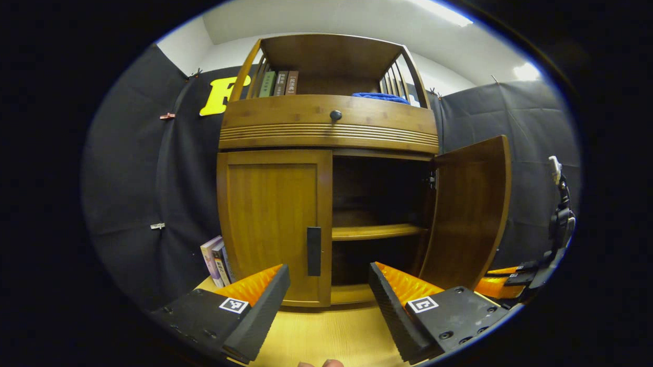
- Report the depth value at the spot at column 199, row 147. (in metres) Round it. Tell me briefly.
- Close to 0.70 m.
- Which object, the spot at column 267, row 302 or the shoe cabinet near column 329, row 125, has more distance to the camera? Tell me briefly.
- That would be the shoe cabinet near column 329, row 125.
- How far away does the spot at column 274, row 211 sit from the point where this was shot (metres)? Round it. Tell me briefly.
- 0.37 m from the camera.
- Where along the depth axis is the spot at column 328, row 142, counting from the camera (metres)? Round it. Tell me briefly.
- Roughly 0.36 m from the viewpoint.
